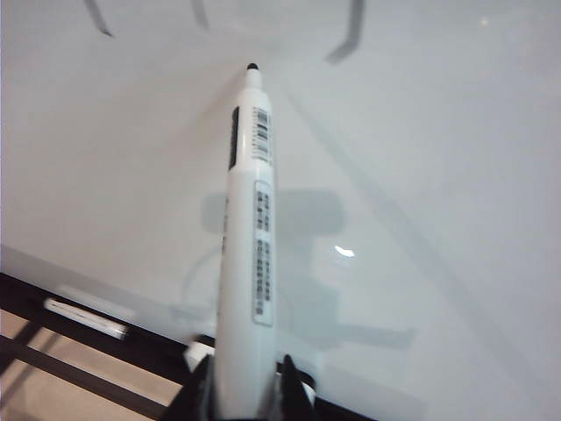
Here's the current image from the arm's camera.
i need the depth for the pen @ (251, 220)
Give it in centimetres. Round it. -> 12 centimetres
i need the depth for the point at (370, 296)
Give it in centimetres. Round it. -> 26 centimetres
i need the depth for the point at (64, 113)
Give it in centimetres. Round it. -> 25 centimetres
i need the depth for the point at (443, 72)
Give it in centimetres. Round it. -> 15 centimetres
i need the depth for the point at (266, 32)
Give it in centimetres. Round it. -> 16 centimetres
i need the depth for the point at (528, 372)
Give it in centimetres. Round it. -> 26 centimetres
